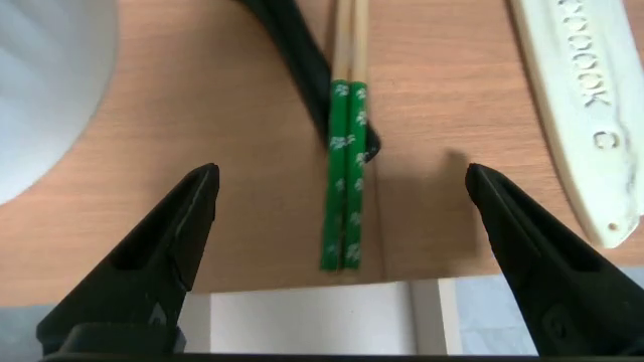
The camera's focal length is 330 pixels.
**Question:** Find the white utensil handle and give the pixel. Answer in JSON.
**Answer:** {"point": [574, 111]}

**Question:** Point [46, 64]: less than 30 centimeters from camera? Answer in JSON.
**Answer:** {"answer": true}

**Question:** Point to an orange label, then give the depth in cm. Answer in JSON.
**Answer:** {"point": null, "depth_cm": null}

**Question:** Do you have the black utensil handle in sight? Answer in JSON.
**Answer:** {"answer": true}

